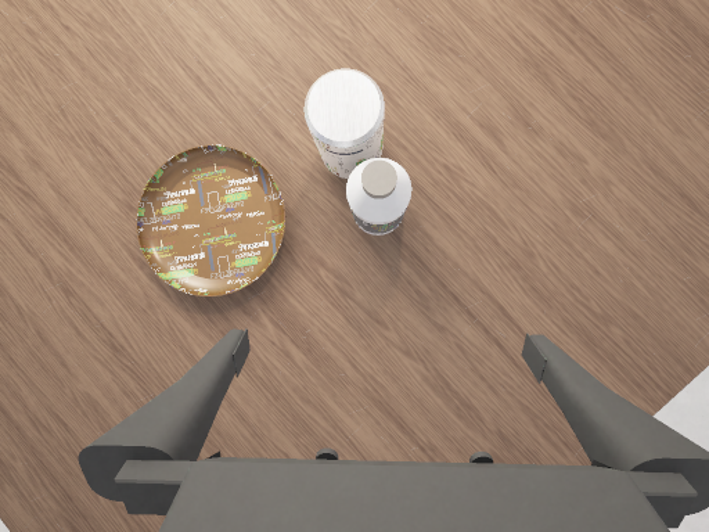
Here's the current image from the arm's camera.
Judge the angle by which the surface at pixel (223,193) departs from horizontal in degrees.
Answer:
0 degrees
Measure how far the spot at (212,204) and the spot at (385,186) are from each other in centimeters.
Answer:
24.1 cm
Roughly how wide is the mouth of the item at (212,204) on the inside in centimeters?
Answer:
17.5 cm
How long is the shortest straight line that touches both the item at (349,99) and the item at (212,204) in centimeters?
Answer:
6.0 cm
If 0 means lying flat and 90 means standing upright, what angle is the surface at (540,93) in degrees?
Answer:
0 degrees
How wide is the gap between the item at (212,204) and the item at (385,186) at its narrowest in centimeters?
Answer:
7.6 cm
